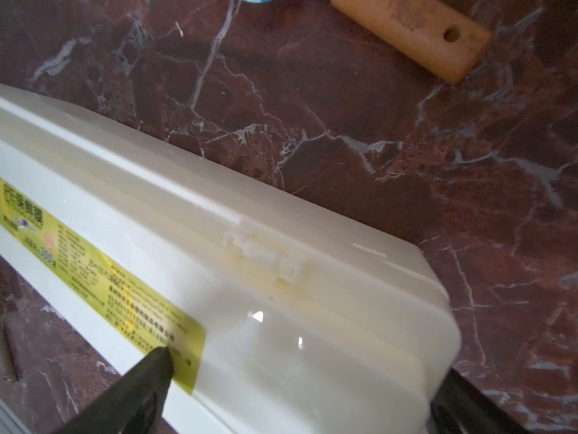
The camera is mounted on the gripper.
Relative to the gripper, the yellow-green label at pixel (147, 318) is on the left.
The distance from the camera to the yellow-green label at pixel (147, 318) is 10 cm.
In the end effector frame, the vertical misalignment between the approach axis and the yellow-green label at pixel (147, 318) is 1 cm up.
